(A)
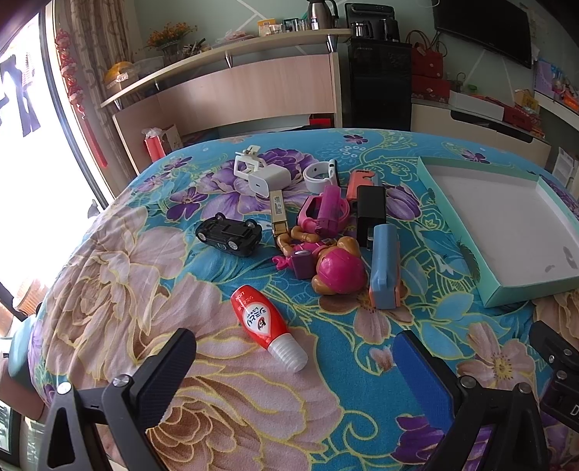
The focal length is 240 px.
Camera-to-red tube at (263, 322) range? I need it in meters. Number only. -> 0.152
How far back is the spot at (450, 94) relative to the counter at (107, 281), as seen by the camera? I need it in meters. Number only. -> 0.836
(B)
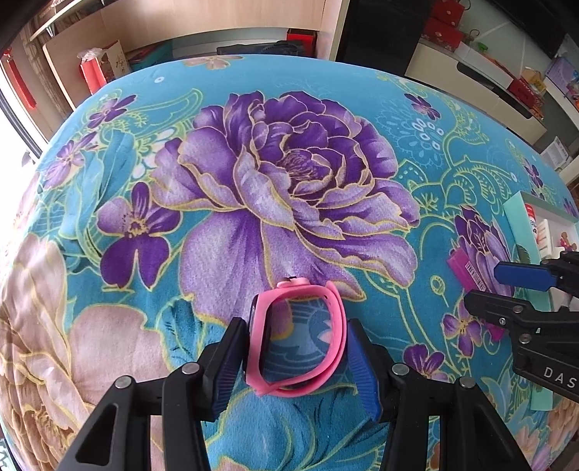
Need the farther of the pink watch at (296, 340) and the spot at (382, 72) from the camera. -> spot at (382, 72)
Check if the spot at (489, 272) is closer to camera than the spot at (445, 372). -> no
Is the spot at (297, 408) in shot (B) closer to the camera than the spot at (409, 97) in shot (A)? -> yes
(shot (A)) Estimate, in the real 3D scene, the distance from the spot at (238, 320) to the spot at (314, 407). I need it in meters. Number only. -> 0.090
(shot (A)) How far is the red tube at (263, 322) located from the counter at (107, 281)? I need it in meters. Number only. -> 0.222
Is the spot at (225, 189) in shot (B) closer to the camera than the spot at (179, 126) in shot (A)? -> yes
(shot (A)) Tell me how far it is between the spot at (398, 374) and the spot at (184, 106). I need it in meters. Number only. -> 1.797
